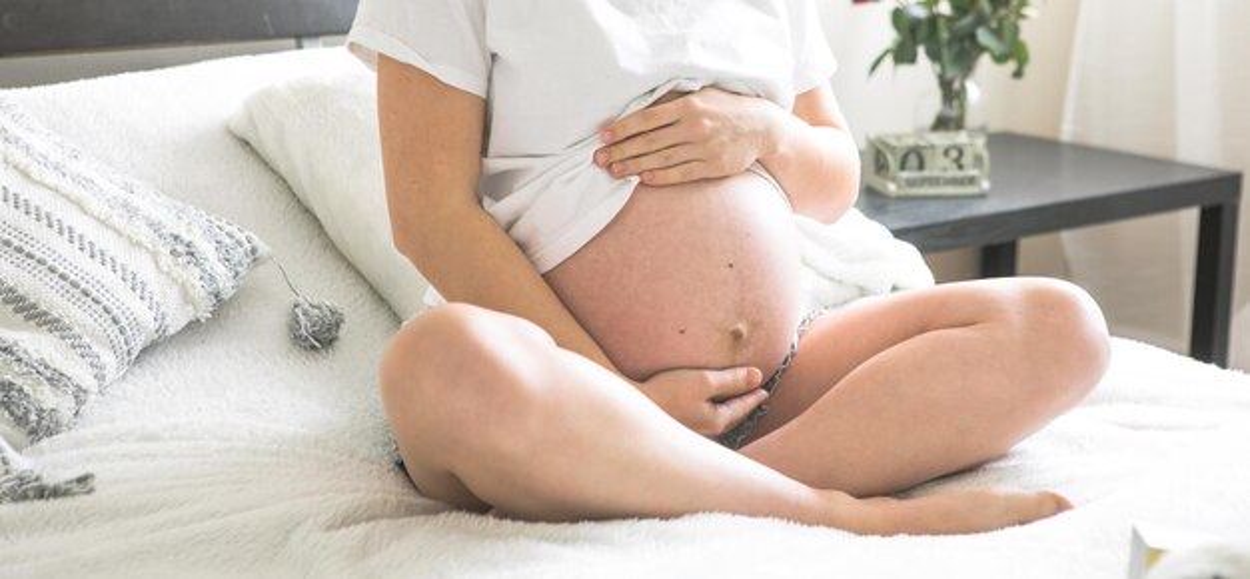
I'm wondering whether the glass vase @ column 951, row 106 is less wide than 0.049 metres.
No
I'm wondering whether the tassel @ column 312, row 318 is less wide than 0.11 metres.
Yes
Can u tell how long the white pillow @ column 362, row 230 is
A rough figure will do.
0.7 metres
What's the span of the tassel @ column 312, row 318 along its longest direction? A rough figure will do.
0.1 metres
